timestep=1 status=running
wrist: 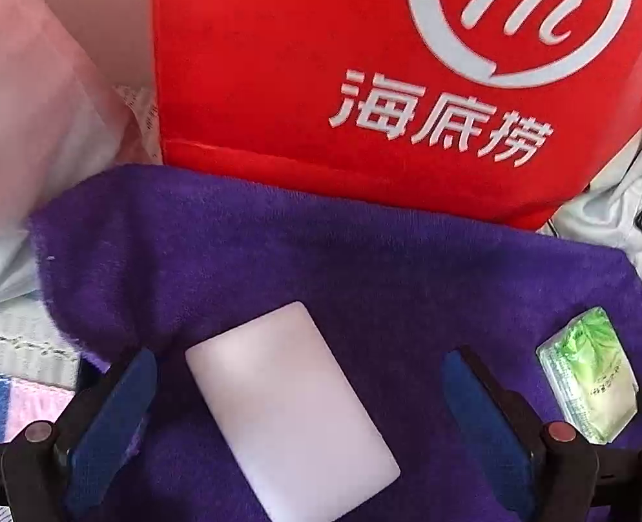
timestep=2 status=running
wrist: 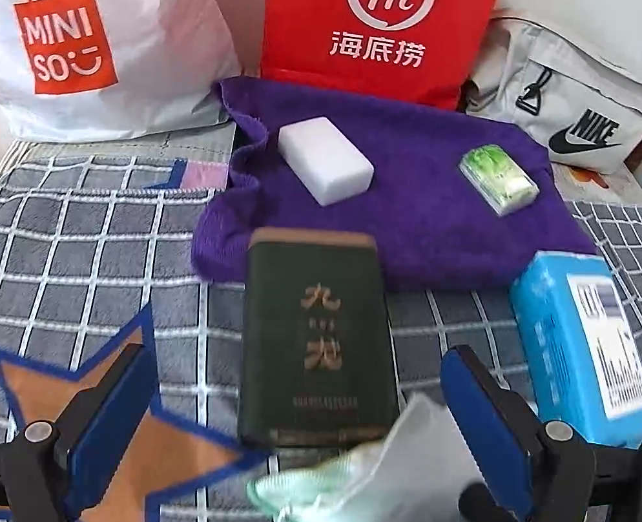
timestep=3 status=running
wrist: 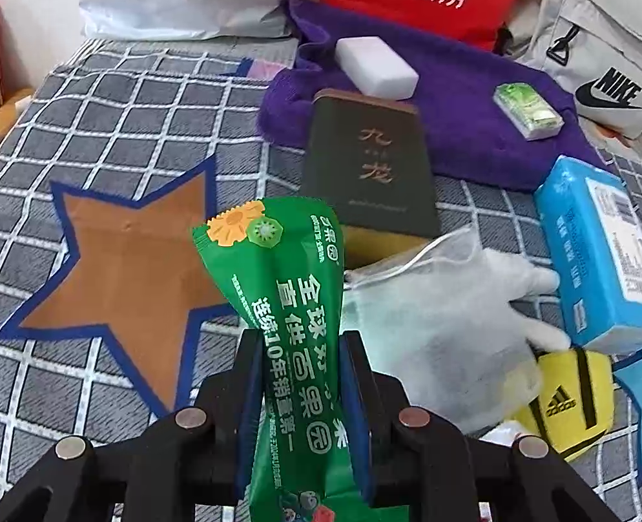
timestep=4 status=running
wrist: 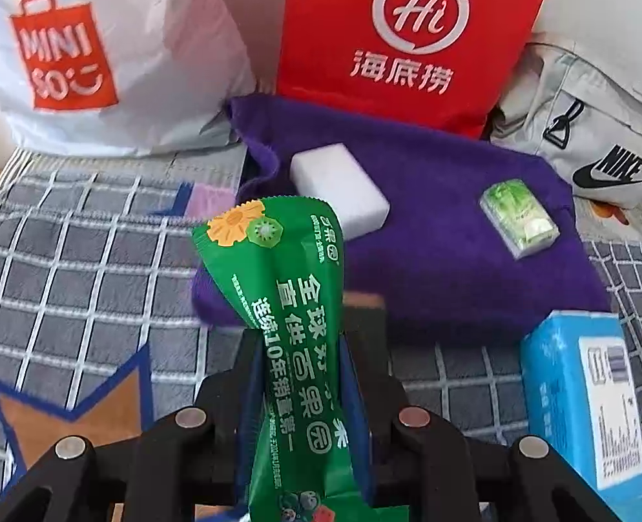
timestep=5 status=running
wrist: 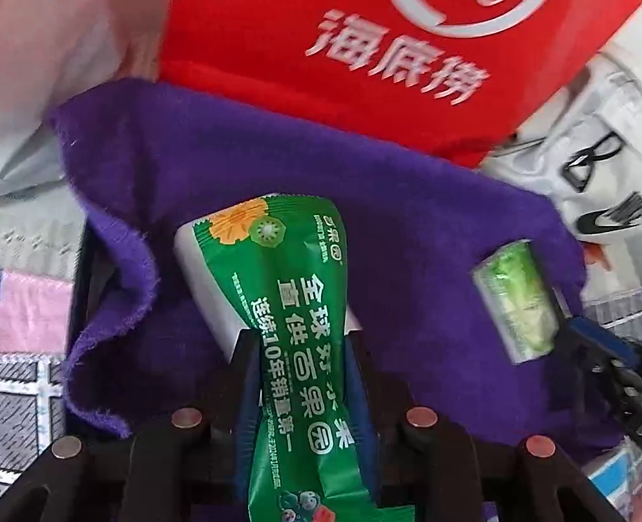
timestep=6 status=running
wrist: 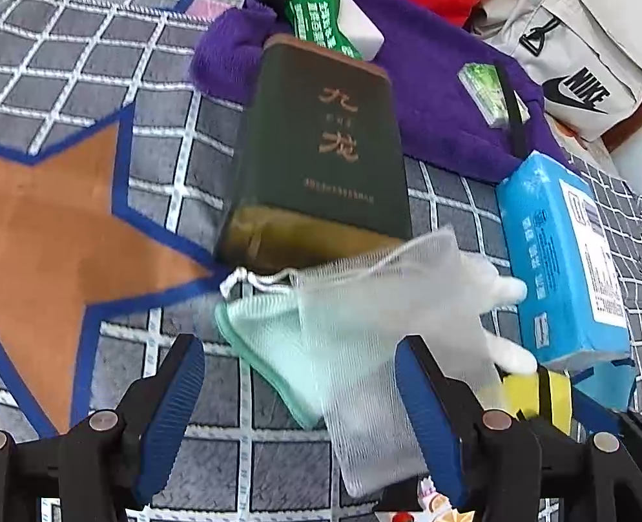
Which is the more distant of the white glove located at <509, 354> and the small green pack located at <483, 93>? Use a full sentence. Comparing the small green pack located at <483, 93> and the white glove located at <509, 354>, the more distant object is the small green pack.
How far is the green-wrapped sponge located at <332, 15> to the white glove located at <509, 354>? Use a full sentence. From the green-wrapped sponge located at <332, 15> to the white glove located at <509, 354> it is 27 centimeters.
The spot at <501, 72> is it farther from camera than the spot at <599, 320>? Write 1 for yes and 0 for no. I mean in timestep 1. 0
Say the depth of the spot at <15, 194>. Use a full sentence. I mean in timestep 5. The depth at the spot at <15, 194> is 15 centimeters.
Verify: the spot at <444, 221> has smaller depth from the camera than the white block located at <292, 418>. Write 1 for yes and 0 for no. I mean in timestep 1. 0
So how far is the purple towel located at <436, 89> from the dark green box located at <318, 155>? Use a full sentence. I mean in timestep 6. The distance of the purple towel located at <436, 89> from the dark green box located at <318, 155> is about 25 centimeters.
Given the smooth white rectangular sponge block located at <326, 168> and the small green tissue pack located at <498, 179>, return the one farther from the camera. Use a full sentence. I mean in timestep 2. Depth comparison of the smooth white rectangular sponge block located at <326, 168> and the small green tissue pack located at <498, 179>: the farther is the small green tissue pack.
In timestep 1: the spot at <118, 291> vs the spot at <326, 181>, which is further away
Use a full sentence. In terms of distance to the camera, between the spot at <118, 291> and the spot at <326, 181> the larger belongs to the spot at <326, 181>.
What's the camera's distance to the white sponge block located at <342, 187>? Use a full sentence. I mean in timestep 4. The white sponge block located at <342, 187> appears at a camera distance of 31 centimeters.
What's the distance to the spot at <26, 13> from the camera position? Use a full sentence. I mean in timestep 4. Along the camera's viewing axis, the spot at <26, 13> is 17 centimeters out.
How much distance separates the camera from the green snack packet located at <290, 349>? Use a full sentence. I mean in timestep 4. The green snack packet located at <290, 349> appears at a camera distance of 12 centimeters.
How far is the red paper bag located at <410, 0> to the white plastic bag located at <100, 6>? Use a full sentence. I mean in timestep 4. Taking depth into account, the red paper bag located at <410, 0> and the white plastic bag located at <100, 6> are 24 centimeters apart.
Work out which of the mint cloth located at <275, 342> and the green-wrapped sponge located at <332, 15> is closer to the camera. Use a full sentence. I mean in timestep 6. The mint cloth located at <275, 342> and the green-wrapped sponge located at <332, 15> differ in depth, and the closer of them is the mint cloth.
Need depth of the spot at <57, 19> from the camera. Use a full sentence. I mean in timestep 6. Relative to the camera, the spot at <57, 19> sits at a depth of 21 centimeters.
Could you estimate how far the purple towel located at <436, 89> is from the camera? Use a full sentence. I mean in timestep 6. Measured from the camera, the purple towel located at <436, 89> is 35 centimeters away.
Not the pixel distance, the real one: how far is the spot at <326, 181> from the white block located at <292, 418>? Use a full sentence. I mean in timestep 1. As the crow flies, the spot at <326, 181> to the white block located at <292, 418> is 10 centimeters.
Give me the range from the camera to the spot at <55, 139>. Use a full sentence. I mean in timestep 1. The z-distance from the camera to the spot at <55, 139> is 12 centimeters.
